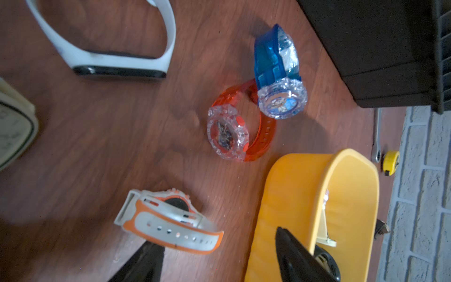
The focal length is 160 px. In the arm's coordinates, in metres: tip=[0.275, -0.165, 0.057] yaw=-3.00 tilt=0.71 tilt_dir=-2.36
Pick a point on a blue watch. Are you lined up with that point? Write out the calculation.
Blue watch: at (282, 91)
Where the gripper would land if it went straight down: (194, 205)
Gap right in the image ~ 0.047 m
Gap up in the image ~ 0.083 m
Image right, in the arm's axes = (cos(yaw), sin(yaw)) = (cos(-3.00), sin(-3.00)) = (-0.990, -0.141)
Image up, in the arm's axes = (-sin(yaw), cos(yaw)) = (0.141, -0.990)
Move = gap right * image right + gap up * image up = 0.047 * (-0.990, -0.141) + 0.083 * (0.141, -0.990) = (-0.035, -0.089) m
Target = tip + move = (0.275, -0.165) + (-0.035, -0.089) = (0.240, -0.254) m
Length of the move = sqrt((-0.035)**2 + (-0.089)**2) = 0.096 m
Lined up (within 0.02 m)? 0.096 >= 0.02, so no
